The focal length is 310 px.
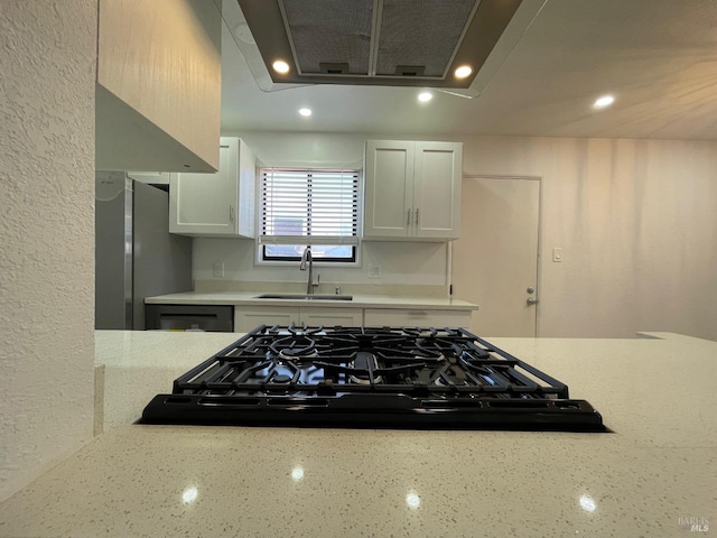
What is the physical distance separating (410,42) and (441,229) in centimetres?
177

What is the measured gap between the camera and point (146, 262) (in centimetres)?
201

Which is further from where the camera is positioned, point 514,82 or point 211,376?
point 514,82

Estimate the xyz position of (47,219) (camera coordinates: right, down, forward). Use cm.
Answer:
(-34, -5, 34)

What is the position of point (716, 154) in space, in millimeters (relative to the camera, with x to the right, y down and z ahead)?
(3221, -1033, 2764)

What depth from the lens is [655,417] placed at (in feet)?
1.60

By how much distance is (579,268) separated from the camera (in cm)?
277

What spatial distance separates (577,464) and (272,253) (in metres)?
2.63

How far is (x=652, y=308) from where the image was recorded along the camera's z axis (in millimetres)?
2766

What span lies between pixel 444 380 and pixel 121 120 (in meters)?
0.72

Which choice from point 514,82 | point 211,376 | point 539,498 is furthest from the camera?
point 514,82

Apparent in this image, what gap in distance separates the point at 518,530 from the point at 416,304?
1.84m

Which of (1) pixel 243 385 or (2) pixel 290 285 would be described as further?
(2) pixel 290 285

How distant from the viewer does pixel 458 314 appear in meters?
2.09

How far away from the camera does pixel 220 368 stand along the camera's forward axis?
637 mm

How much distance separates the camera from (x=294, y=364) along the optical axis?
63 centimetres

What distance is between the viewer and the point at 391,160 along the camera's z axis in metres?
2.38

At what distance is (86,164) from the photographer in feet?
1.27

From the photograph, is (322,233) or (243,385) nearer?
(243,385)

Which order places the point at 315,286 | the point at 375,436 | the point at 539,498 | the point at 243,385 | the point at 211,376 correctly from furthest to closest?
the point at 315,286, the point at 211,376, the point at 243,385, the point at 375,436, the point at 539,498

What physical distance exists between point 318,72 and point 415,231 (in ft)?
5.48

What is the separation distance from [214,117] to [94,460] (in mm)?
735

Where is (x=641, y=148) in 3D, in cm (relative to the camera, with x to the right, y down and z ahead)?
(254, -108, 276)
